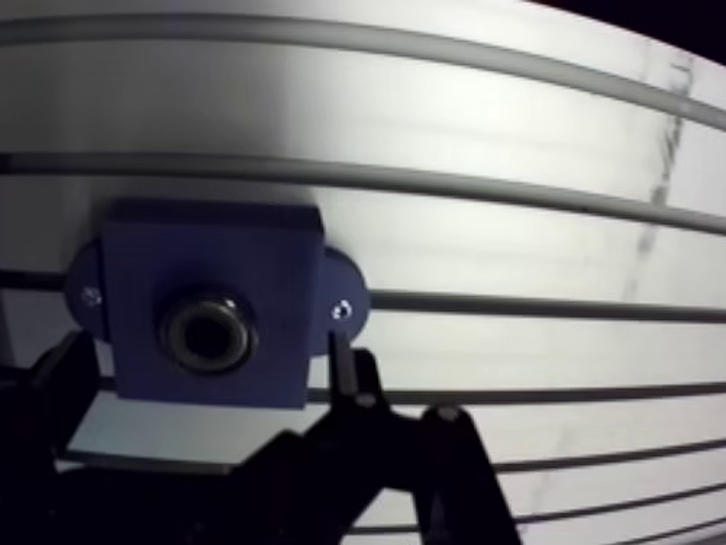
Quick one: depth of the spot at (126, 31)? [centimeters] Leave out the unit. 16.7
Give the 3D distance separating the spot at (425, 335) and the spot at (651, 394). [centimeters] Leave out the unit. 15.2
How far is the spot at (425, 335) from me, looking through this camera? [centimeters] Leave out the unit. 23.6
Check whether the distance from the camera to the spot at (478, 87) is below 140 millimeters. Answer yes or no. no
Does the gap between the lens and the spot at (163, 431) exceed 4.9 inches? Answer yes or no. yes
